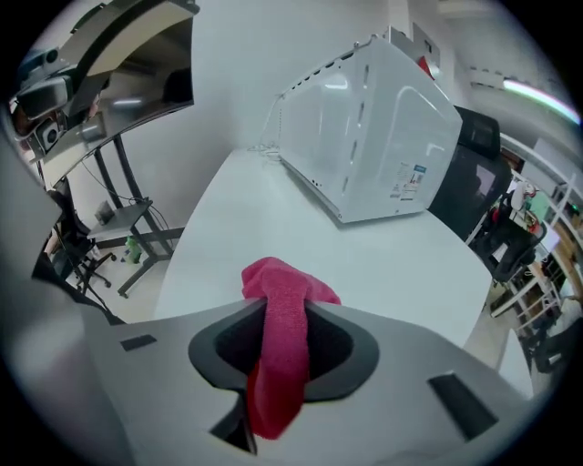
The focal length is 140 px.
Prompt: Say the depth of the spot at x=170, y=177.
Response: 33in.

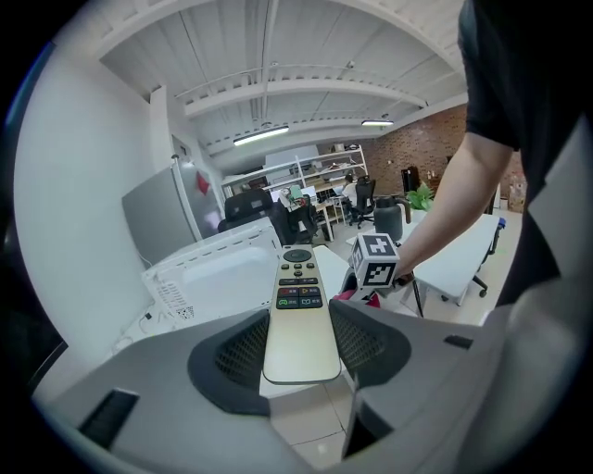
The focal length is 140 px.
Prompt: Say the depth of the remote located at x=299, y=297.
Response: 4in.

